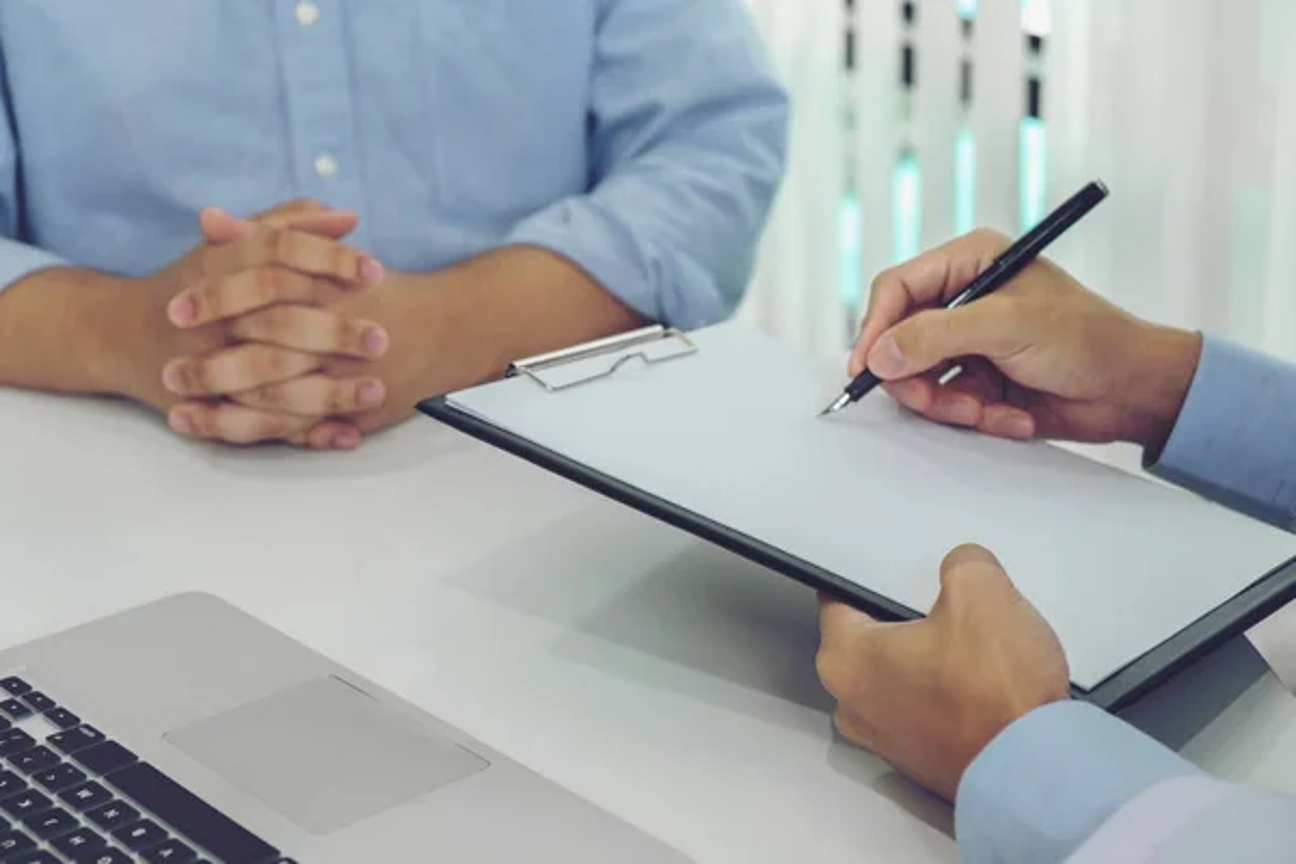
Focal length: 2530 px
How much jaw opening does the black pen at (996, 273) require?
0.010 m.

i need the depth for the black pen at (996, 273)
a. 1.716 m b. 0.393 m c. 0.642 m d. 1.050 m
d

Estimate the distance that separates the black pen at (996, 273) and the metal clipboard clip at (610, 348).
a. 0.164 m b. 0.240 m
a

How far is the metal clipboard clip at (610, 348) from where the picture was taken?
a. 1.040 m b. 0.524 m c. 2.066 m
a

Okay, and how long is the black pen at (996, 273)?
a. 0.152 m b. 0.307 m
a

